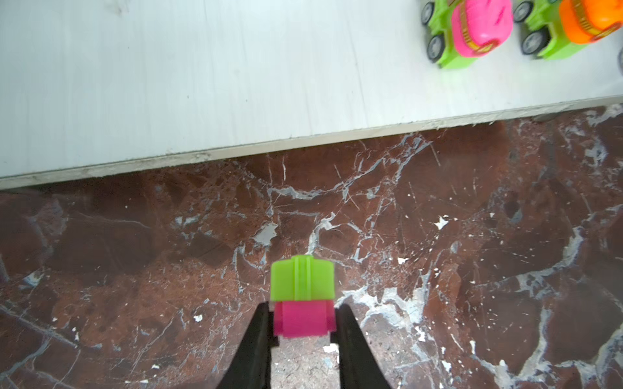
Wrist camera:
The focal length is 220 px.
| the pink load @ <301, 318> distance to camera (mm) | 80 |
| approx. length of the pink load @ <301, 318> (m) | 0.02 |
